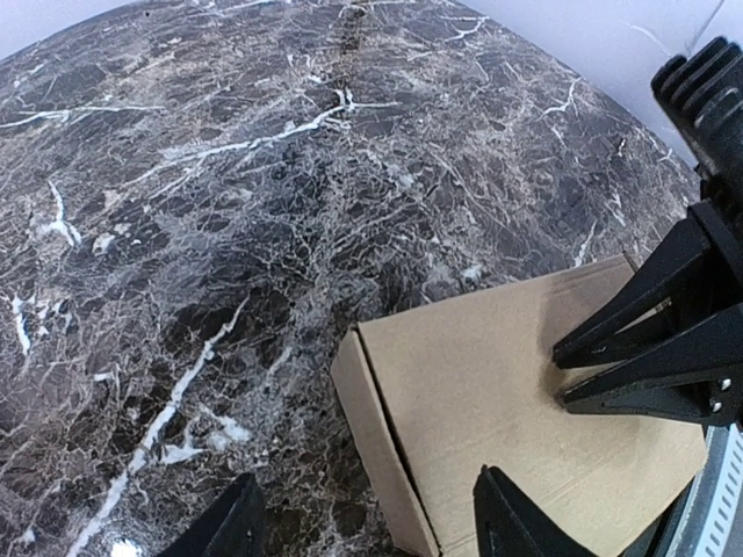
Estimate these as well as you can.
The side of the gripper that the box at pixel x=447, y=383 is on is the right.
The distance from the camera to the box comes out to fourteen centimetres.
